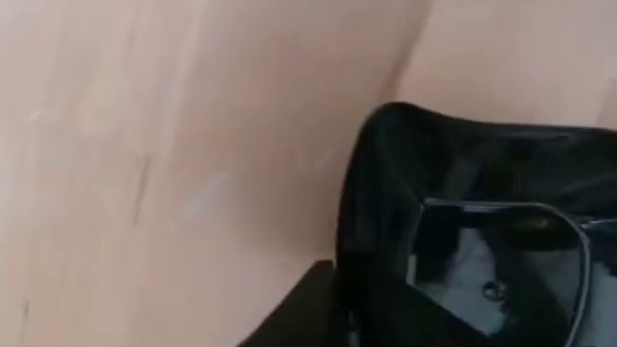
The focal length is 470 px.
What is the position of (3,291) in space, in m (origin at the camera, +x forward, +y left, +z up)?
(0.122, 0.082, -0.032)

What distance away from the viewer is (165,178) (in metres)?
0.115

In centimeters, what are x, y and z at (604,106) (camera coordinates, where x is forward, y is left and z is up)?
(11.1, -7.0, 1.6)

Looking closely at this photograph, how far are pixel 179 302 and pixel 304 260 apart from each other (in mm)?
36

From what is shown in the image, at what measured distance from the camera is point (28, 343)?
0.126 meters

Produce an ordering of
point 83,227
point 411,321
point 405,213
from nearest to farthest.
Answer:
point 411,321 < point 405,213 < point 83,227

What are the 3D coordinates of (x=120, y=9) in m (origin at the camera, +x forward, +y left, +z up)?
(0.105, 0.041, 0.036)

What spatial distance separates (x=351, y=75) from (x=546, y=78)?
4.5 centimetres

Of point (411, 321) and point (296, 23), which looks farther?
point (296, 23)

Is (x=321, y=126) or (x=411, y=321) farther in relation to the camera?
(x=321, y=126)

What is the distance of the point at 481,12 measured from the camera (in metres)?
0.105

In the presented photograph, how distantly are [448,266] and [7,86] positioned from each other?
108 millimetres

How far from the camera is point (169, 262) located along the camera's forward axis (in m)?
0.120

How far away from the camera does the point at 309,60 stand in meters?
0.108

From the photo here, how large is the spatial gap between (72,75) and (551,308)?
4.67 inches

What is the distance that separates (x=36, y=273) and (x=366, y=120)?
0.309 ft

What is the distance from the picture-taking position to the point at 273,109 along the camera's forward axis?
0.110 metres

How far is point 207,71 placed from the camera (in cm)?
10.8

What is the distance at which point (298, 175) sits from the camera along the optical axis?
0.115 meters

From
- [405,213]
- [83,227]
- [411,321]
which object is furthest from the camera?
[83,227]

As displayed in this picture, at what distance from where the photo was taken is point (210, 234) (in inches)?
4.67

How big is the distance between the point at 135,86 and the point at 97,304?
0.060 meters
